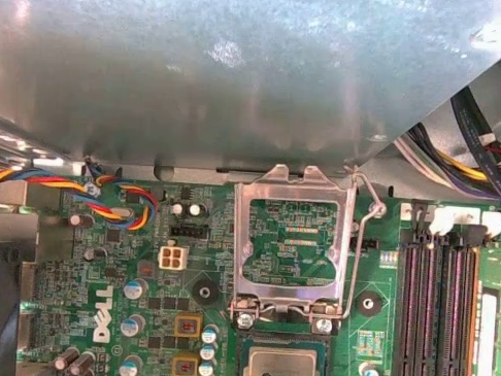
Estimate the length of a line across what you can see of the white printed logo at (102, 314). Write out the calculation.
Real size ≈ 2.5 cm
Opposite edges: (101, 342), (104, 289)
Apparent size = sqrt((104 - 101)^2 + (342 - 289)^2) = 53 px
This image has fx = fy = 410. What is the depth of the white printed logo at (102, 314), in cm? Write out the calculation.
Depth = focal length * real size / apparent size = 410 * 2.5 / 53 = 19.3 cm
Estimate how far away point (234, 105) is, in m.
0.10
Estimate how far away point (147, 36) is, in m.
0.07
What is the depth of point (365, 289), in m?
0.19
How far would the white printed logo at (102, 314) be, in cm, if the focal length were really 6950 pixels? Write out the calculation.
Depth = focal length * real size / apparent size = 6950 * 2.5 / 53 = 327.8 cm
